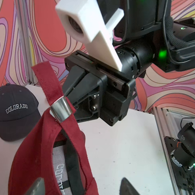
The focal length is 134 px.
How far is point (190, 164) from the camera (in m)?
0.441
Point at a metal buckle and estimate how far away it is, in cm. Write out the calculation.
Position in the image: (61, 109)
Opposite edges: (55, 101), (67, 117)
Apparent span = √((67 - 55)² + (117 - 101)²) = 20 px
True span ≈ 2.1 cm
Distance from the camera = focal length × true span / apparent span = 134 × 2.1 / 20 = 14.1 cm
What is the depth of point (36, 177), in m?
0.163
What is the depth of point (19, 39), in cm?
68.7
